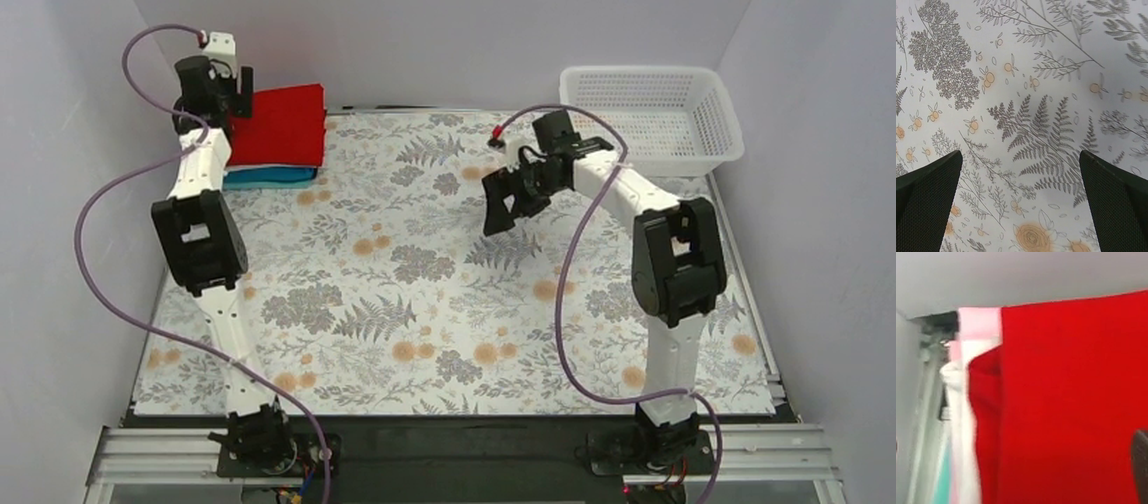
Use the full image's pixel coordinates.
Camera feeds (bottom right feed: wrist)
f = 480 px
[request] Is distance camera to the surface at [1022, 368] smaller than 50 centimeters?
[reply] Yes
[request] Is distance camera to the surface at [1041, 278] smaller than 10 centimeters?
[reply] No
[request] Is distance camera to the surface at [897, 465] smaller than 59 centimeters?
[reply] Yes
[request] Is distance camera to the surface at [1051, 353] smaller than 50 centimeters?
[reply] Yes
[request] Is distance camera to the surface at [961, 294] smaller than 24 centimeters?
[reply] No
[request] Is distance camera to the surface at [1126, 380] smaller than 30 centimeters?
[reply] Yes
